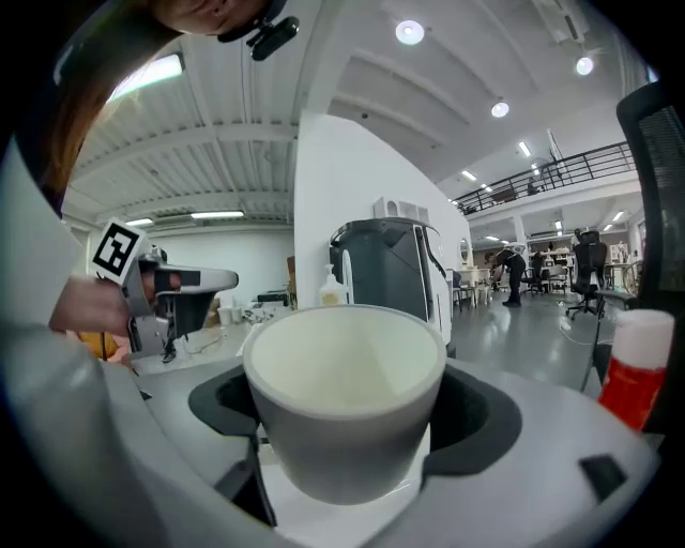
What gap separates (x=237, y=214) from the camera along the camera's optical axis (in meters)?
3.144

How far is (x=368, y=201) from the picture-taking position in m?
2.511

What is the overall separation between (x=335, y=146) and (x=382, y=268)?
264.5 cm

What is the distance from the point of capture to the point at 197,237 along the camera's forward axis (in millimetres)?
3736

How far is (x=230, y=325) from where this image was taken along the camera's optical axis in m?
3.414

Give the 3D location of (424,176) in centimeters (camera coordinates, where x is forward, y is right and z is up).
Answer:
(310.8, 176.5, 220.6)

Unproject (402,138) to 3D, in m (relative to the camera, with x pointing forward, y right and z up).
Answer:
(5.143, 2.277, 5.405)

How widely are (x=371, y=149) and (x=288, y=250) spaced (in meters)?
3.483

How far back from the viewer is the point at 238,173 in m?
2.351

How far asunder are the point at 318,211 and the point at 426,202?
280.0cm

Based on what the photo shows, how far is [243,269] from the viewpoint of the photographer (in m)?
4.247

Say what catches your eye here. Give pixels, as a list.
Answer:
- cup [343, 369]

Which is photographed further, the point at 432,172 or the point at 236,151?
the point at 432,172

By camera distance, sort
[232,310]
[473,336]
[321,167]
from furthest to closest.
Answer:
[232,310] → [473,336] → [321,167]

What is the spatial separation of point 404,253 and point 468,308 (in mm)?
3092

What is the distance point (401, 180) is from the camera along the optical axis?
2.819m

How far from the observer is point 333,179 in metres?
2.293

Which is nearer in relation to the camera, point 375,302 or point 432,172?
point 375,302
